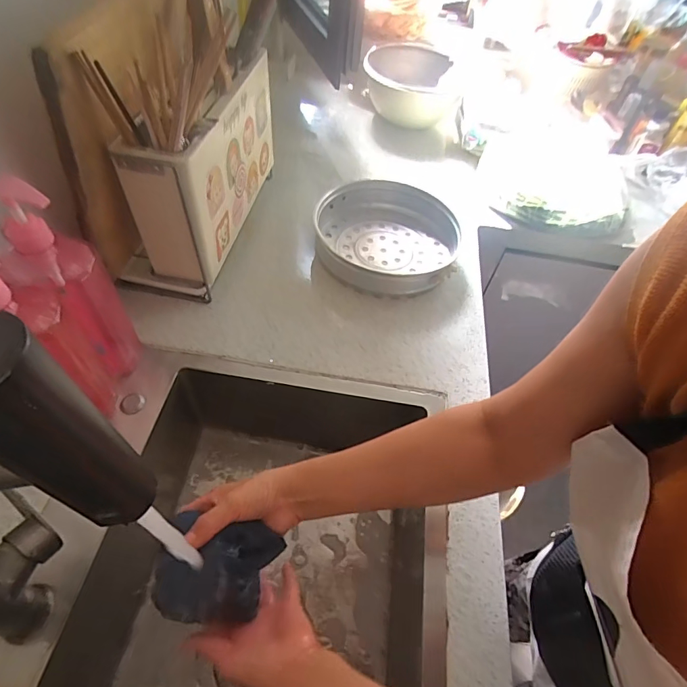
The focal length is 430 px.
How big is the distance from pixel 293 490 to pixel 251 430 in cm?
33.8

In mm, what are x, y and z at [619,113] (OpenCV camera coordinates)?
(606, -507, 949)

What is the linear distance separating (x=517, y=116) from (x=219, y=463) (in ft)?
3.15

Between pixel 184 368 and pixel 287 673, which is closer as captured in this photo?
pixel 287 673

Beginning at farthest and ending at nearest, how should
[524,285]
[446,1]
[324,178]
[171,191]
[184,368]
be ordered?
[524,285] → [446,1] → [324,178] → [184,368] → [171,191]

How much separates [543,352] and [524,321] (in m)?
0.18

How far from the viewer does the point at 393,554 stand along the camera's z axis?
0.66m

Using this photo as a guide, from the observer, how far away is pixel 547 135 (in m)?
0.99

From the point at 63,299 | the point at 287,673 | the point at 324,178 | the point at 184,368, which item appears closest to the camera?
the point at 287,673

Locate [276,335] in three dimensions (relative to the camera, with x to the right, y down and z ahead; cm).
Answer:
(-10.3, -1.3, 66.0)

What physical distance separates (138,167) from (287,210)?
39.1 cm

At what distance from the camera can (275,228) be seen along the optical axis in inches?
32.03

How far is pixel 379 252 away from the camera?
0.79 metres

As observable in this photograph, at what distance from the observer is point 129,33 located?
478mm

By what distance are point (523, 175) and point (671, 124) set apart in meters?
0.31

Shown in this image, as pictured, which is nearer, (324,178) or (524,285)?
(324,178)

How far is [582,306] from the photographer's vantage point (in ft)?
6.57

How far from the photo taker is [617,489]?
28.1cm

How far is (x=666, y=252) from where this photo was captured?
235mm

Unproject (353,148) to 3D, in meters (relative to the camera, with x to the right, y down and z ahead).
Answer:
(0.024, -0.454, 1.004)

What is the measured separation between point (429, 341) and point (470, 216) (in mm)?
529

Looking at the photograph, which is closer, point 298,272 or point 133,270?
point 133,270

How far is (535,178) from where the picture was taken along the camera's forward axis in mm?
1054
